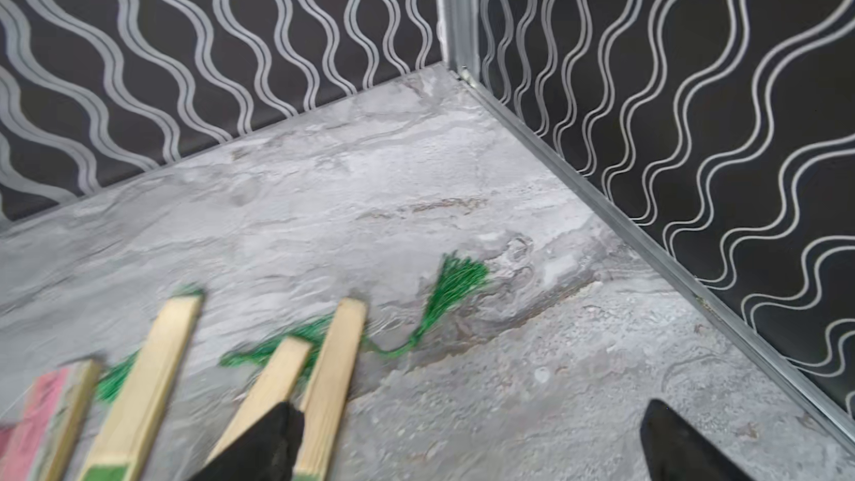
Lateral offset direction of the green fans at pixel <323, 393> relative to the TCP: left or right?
left
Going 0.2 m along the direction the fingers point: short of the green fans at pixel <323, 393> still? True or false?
False
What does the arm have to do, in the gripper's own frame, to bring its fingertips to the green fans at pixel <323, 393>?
Left by 0.103 m, down by 0.109 m, forward by 0.099 m
